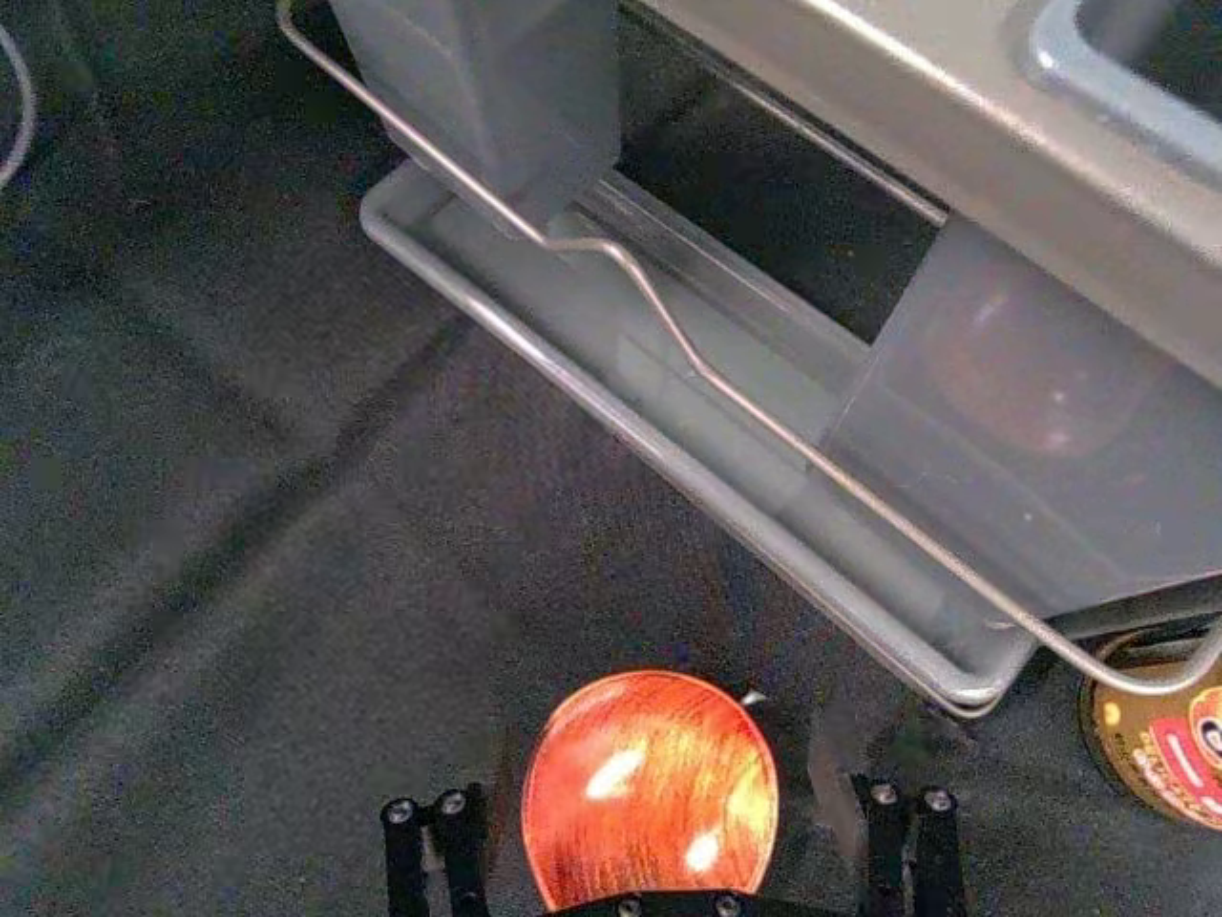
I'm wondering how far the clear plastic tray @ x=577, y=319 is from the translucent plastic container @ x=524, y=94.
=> 8.2 cm
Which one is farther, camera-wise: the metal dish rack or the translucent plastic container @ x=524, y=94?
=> The metal dish rack
